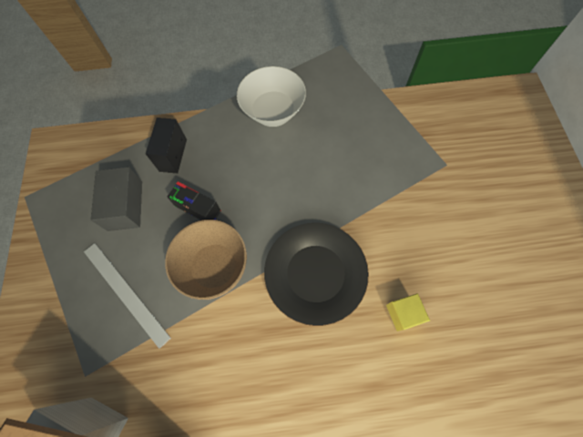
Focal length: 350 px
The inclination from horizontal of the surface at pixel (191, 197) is 0°.
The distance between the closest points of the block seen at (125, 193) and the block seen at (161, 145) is 0.030 m.
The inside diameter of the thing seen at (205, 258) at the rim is 0.105 m.
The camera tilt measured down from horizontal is 69°.
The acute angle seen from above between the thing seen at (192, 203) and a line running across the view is 29°.
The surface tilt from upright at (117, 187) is 90°.
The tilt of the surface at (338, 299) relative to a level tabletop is 25°.
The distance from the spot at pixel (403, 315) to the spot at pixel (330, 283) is 0.105 m.
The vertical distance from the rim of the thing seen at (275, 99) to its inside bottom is 0.037 m.
